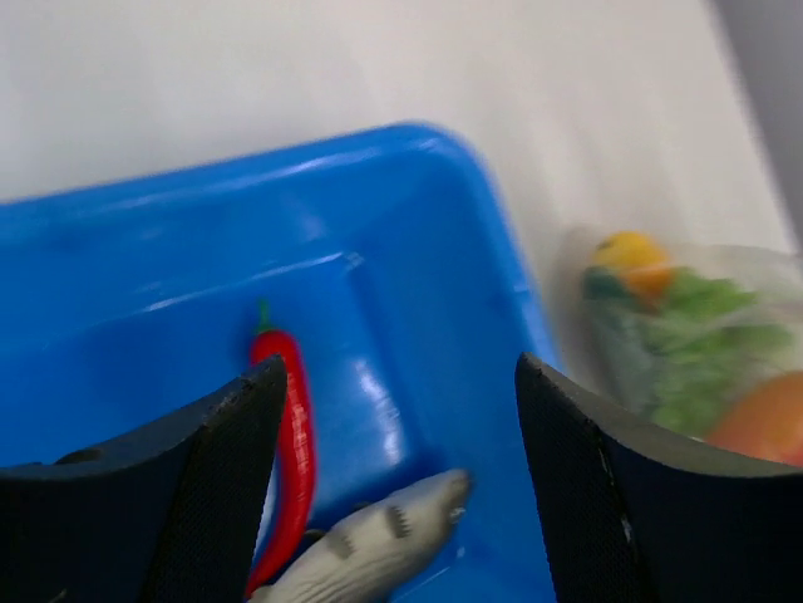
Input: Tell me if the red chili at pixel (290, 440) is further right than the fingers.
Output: Nope
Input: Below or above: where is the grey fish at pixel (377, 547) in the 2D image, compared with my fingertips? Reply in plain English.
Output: The grey fish at pixel (377, 547) appears below the fingertips in the 2D image.
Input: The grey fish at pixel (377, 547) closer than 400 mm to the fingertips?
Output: Yep
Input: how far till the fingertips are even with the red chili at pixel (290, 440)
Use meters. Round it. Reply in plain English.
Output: Counting only the direction the gripper points, the red chili at pixel (290, 440) is ahead of the jaw tips by 0.04 m.
